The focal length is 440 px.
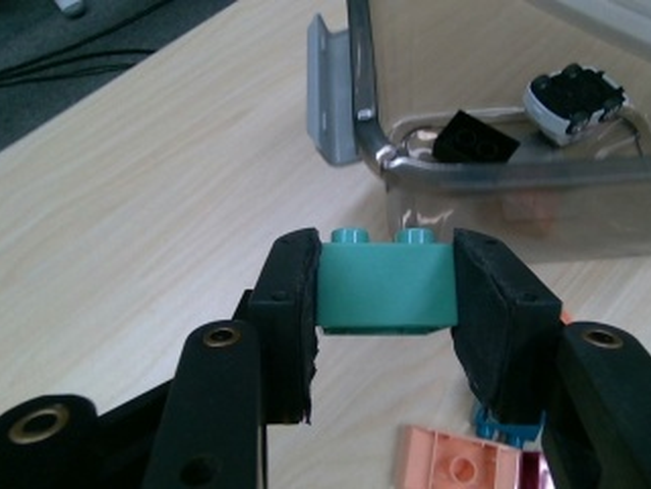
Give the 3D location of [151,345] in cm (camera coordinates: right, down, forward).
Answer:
(-10.9, 6.3, 28.2)

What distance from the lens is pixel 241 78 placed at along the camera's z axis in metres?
0.374

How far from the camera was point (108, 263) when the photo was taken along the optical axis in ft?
1.018

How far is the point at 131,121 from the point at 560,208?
1.071 feet

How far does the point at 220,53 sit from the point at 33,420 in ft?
1.257

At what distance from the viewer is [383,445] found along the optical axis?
9.56 inches

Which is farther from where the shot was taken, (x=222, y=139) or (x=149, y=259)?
(x=222, y=139)

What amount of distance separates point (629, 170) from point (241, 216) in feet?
0.769

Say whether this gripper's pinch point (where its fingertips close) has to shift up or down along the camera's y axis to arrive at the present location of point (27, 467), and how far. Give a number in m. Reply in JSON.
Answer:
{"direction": "down", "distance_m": 0.018}

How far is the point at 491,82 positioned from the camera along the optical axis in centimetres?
34.4

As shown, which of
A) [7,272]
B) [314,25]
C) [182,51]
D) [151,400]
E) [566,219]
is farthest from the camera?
[182,51]

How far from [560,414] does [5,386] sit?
323mm

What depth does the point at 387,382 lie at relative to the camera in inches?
10.11

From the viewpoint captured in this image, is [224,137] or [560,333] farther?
[224,137]

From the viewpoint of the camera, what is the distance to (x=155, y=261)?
1.009 ft

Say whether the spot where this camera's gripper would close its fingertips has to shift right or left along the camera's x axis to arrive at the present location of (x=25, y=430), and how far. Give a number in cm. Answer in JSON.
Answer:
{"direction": "left", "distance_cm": 5.4}

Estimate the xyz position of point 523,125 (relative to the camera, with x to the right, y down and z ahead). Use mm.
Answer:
(147, -88, 320)

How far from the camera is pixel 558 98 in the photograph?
27.2 cm

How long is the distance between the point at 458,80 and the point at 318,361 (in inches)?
9.61

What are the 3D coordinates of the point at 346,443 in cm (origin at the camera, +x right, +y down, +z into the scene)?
(1.2, 11.1, 24.5)

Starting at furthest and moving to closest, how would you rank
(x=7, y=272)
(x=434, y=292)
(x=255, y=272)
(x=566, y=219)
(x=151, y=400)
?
1. (x=7, y=272)
2. (x=255, y=272)
3. (x=566, y=219)
4. (x=434, y=292)
5. (x=151, y=400)

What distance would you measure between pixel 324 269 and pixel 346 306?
0.034ft

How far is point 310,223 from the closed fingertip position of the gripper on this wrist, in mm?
197

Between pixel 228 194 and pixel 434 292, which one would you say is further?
pixel 228 194

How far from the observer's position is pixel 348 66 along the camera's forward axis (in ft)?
0.715

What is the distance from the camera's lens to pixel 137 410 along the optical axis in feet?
0.222

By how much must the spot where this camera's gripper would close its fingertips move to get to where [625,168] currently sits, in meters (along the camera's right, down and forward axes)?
(0.094, -0.036, 0.042)
